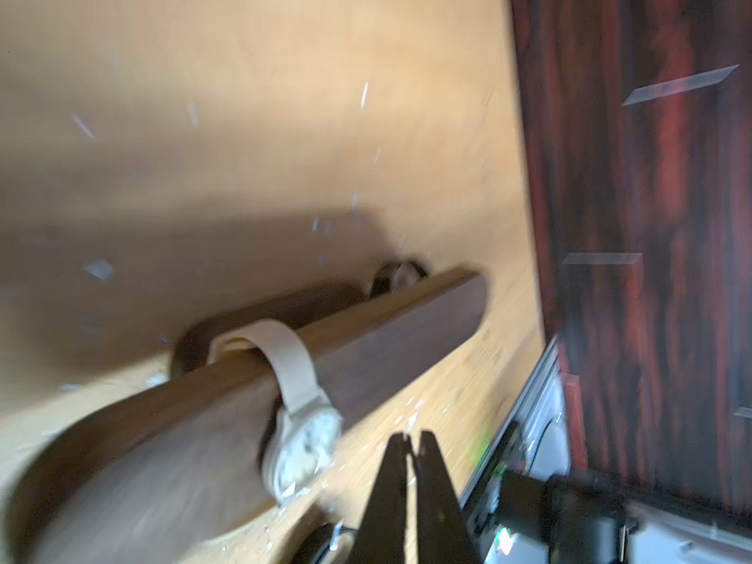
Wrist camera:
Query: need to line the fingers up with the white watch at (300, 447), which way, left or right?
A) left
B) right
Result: A
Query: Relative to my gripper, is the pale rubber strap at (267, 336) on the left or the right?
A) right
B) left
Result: B
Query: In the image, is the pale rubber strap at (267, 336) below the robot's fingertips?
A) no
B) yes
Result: A
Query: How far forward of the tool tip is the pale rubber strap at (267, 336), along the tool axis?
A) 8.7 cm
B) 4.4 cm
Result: B
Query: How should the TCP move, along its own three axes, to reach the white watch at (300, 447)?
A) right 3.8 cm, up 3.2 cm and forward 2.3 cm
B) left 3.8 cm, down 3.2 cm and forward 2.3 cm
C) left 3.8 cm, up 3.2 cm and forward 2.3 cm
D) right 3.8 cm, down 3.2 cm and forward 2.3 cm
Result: B
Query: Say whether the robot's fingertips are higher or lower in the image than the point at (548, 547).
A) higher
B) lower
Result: A
